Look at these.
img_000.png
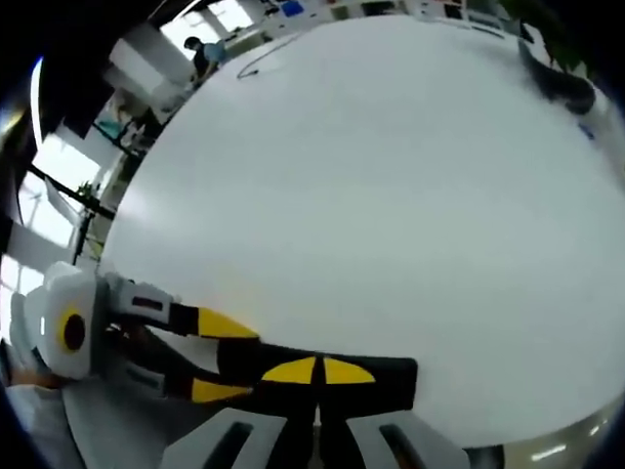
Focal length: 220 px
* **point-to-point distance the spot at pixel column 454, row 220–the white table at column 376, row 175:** 7.6 cm
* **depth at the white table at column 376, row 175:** 17.7 cm
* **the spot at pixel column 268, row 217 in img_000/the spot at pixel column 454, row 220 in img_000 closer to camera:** the spot at pixel column 454, row 220 in img_000
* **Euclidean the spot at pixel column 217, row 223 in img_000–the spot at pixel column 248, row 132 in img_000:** 15.8 cm
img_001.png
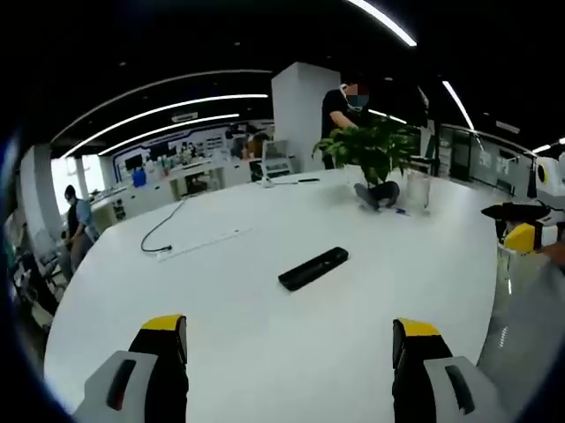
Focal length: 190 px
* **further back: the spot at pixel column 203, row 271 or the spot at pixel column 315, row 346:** the spot at pixel column 203, row 271
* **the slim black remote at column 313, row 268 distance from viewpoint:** 33.5 cm
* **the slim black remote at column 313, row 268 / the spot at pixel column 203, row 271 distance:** 22.9 cm
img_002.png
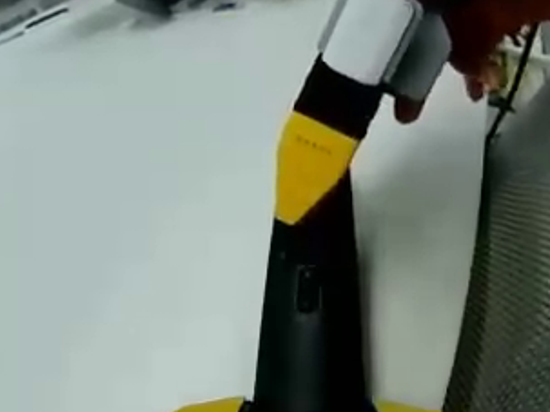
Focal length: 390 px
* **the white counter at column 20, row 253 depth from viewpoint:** 19.2 cm
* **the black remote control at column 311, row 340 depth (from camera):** 12.5 cm
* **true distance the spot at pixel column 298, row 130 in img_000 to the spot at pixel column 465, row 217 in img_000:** 20.7 cm
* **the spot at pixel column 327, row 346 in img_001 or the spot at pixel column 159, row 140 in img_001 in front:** the spot at pixel column 327, row 346 in img_001
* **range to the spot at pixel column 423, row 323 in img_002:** 14.4 cm
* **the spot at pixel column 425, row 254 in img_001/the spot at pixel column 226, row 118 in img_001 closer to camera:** the spot at pixel column 425, row 254 in img_001
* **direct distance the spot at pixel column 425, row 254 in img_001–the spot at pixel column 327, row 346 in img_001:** 30.8 cm
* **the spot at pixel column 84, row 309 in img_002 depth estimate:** 16.3 cm
